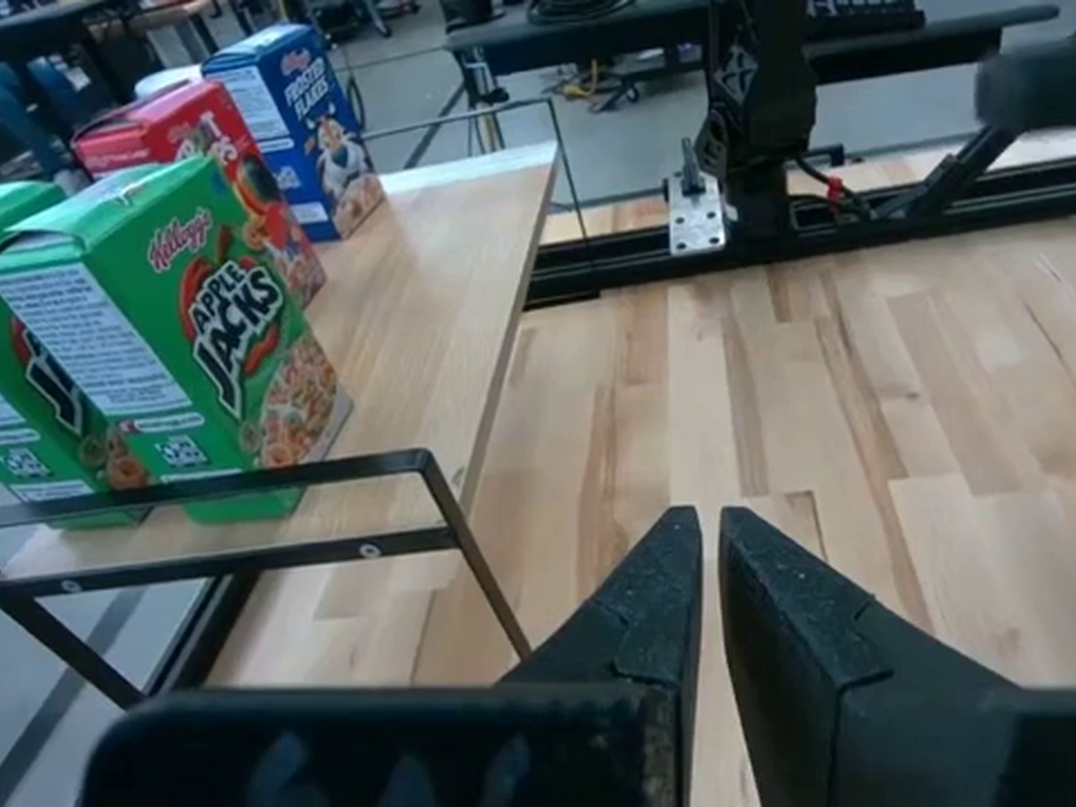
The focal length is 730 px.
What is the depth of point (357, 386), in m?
0.350
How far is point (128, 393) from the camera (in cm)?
24.4
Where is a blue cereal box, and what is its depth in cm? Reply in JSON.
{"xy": [270, 68], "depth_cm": 43.3}
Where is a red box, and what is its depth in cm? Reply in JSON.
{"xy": [180, 124], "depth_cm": 34.7}
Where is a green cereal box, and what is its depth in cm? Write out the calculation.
Location: (160, 310)
Edges: (84, 191), (250, 468)
Size in the image = sqrt((250 - 84)^2 + (468 - 191)^2) = 323 px
Actual size: about 10.5 cm
Distance from the camera = focal length * actual size / size in the image = 730 * 10.5 / 323 = 23.7 cm
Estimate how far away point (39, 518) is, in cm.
26.7
